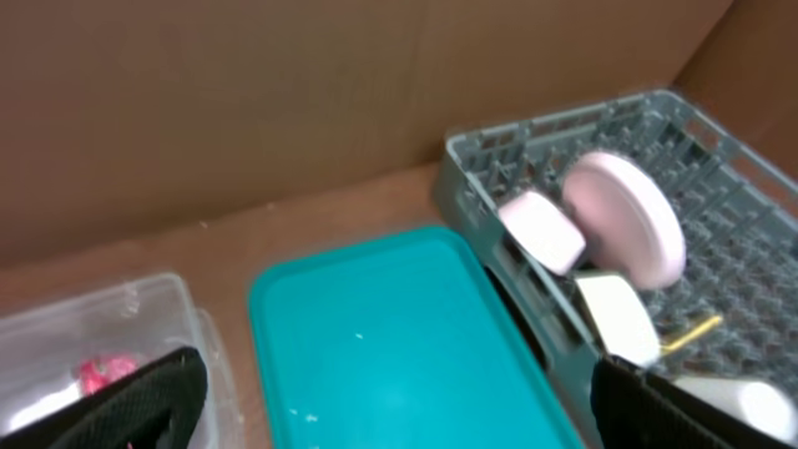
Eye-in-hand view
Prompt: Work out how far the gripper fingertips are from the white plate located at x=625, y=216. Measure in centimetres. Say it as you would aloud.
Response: forty-five centimetres

